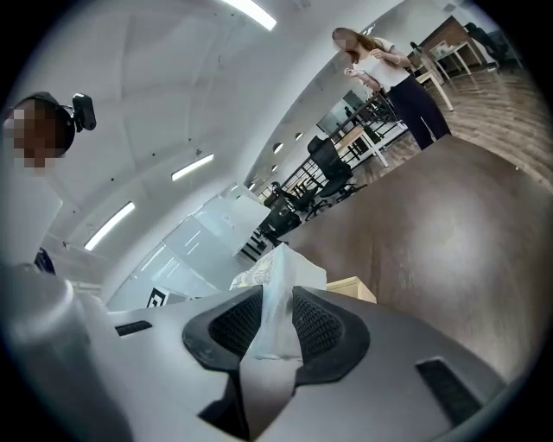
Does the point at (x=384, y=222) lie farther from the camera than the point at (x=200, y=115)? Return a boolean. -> false
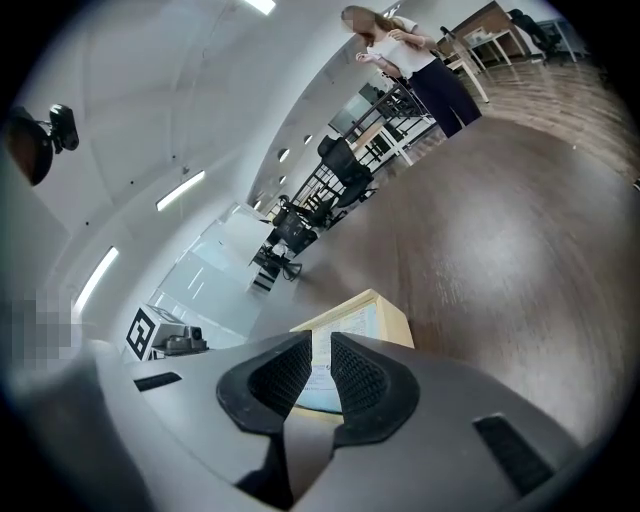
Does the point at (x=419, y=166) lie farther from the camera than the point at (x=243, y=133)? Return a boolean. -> false
